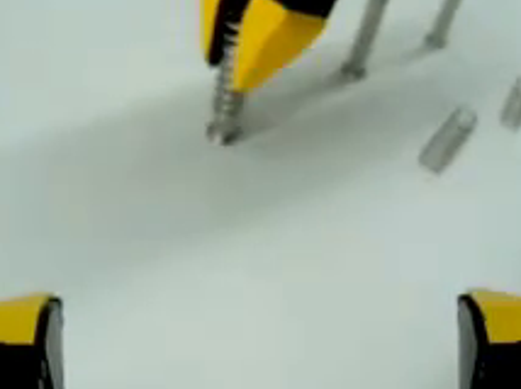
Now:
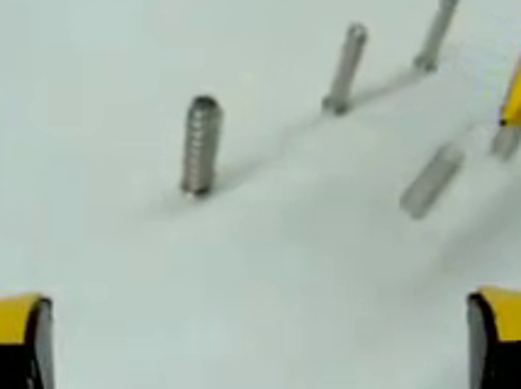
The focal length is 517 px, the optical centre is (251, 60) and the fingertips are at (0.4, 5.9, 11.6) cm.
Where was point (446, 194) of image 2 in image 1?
[461, 153]
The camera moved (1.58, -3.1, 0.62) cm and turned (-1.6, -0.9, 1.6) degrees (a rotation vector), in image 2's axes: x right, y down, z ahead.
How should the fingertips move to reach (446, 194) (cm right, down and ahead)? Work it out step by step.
Match in image 1: (461, 153)
Lens distortion: large, but it mostly cancels out here
Without the rotation = (461, 153) rotated by (1.6, 0.9, -1.6) degrees = (472, 133)
Disparity in y = 133 - 194 = -61 px
Pixels from centre = 133 - 60 = 73 px
Depth = (focal length * move down - pixels from centre * move ahead) / disparity = (517 * (-3.1) - 73 * 0.62) / (-61) = (-1602.7 - 45.26) / (-61) = -1647.96 / (-61) = 27.0 cm
Right of the camera ≈ 11.0 cm
Down from the camera ≈ 7.6 cm
From the fingertips = (right, down, depth) - fingertips = (11.0, 7.6, 27.0) - (0.4, 5.9, 11.6) = (10.6, 1.7, 15.4) cm
Between the fingers? no
